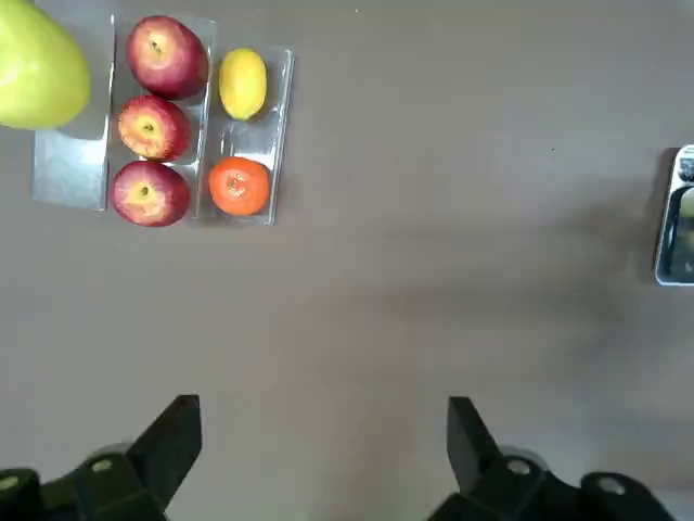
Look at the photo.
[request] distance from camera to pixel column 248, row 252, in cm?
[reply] Looks like 62.2 cm.
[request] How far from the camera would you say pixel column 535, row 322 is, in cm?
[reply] Roughly 65.3 cm from the viewpoint.
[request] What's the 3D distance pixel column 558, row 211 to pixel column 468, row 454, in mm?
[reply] They're about 599 mm apart.
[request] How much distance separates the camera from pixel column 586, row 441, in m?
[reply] Pixel column 586, row 441 sits about 0.692 m away.
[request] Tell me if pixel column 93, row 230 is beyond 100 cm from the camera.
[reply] No.
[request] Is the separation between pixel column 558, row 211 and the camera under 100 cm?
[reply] Yes.
